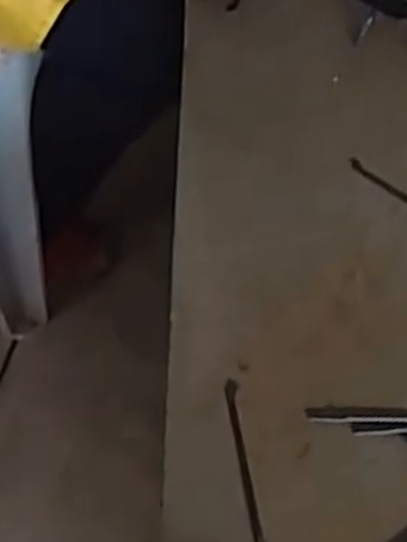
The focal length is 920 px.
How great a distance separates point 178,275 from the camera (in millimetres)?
553

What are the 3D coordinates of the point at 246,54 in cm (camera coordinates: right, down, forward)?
(3.2, -15.6, 67.3)

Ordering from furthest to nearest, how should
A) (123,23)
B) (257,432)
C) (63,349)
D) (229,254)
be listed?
(63,349)
(123,23)
(229,254)
(257,432)

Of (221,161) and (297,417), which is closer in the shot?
(297,417)

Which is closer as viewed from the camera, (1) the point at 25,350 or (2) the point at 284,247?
(2) the point at 284,247

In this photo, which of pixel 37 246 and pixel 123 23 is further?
pixel 37 246

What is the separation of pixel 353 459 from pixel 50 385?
0.603 metres

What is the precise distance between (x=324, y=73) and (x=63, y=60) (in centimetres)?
27.8

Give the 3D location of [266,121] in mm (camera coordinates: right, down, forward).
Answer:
(44, -103, 636)

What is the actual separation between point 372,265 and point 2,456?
58.7 centimetres

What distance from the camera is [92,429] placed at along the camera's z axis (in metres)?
1.017

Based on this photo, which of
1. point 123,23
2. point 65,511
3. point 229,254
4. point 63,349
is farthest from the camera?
point 63,349

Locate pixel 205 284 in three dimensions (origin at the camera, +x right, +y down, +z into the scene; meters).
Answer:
(0.002, 0.008, 0.552)

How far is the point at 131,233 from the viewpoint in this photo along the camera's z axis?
41.57 inches

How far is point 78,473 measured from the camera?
3.267ft

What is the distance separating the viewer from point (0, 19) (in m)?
0.720

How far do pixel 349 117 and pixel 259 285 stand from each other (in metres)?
0.170

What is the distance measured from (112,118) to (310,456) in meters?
0.496

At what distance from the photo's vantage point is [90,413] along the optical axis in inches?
40.45

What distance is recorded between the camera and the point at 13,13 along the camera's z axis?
71.0 centimetres

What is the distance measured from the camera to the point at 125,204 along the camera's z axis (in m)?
1.021

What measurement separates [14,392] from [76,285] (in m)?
0.148

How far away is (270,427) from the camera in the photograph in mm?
513
